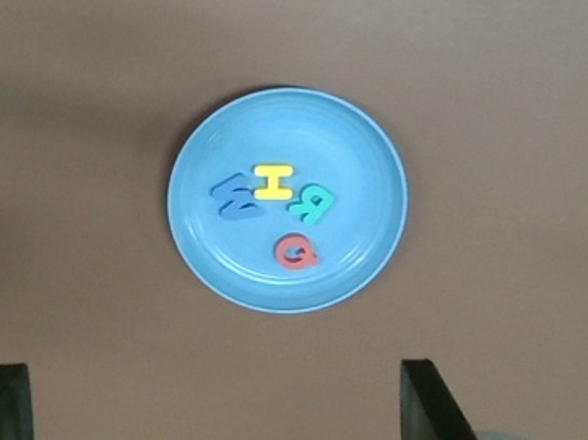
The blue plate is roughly 197 millimetres across.
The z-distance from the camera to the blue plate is 530 millimetres.
